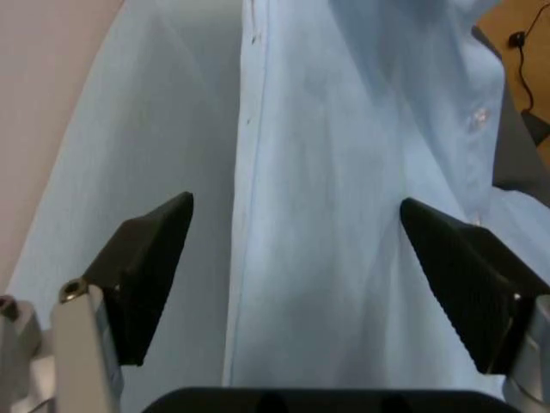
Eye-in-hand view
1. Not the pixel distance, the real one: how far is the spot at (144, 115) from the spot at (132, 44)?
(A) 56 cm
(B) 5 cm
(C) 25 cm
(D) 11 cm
D
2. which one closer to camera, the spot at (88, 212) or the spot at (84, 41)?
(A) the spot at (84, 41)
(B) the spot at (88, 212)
B
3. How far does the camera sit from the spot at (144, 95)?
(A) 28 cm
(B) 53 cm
B
